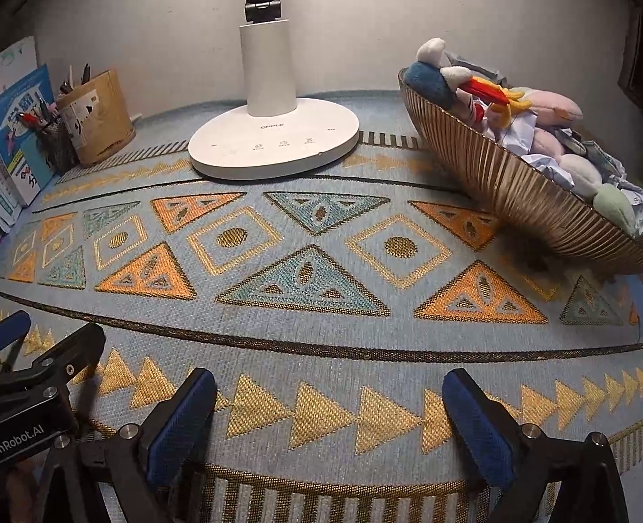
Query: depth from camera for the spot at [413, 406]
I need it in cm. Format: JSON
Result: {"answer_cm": 10.0}
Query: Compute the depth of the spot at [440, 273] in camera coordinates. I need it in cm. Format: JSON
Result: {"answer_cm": 14.4}
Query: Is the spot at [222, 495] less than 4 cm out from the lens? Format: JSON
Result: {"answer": false}
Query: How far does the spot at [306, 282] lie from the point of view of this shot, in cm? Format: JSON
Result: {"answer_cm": 14.2}
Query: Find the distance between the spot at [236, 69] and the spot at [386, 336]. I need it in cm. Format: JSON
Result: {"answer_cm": 34.0}
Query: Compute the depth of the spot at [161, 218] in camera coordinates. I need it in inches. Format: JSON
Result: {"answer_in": 7.2}
